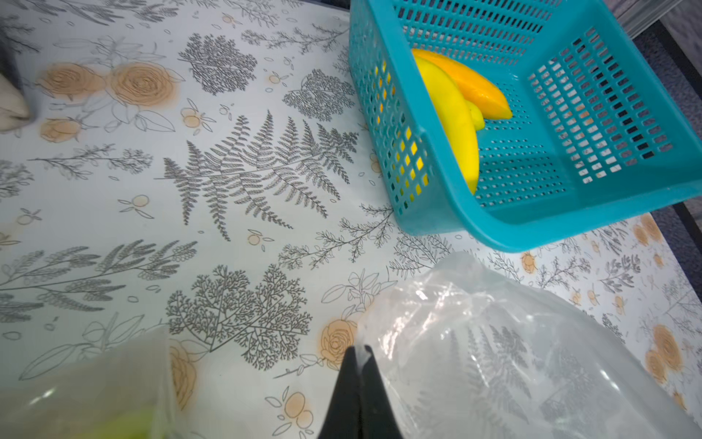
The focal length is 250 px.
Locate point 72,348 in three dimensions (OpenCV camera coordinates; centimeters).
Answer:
(-14.6, 6.3, 12.8)

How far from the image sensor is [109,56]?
0.603 ft

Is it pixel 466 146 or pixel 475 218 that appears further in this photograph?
pixel 466 146

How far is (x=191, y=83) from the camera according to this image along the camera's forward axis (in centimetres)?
19.9

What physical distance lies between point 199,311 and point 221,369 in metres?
0.035

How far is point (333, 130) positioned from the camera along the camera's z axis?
232 mm

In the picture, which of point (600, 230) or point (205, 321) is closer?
point (205, 321)

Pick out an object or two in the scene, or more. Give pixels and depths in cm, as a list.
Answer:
- teal basket (494, 232): 11.2 cm

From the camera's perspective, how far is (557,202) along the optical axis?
1.004ft

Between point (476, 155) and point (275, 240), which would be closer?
point (275, 240)

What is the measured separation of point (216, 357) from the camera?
14.6 centimetres

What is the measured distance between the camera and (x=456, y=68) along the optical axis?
266mm

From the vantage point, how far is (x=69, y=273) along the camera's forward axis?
13.7 cm

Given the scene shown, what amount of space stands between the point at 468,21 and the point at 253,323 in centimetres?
36.3

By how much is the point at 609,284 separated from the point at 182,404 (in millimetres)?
432

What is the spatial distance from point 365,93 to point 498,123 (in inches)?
7.85

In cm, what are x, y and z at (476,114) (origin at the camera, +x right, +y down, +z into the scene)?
(13.2, -10.5, 26.7)

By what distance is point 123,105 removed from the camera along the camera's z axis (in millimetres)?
175
